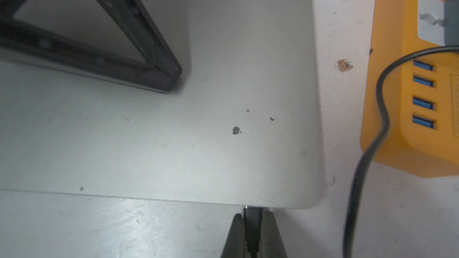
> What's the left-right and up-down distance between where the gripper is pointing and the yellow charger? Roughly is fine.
3 inches to the right, 2 inches up
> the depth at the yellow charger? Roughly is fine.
about 3 inches
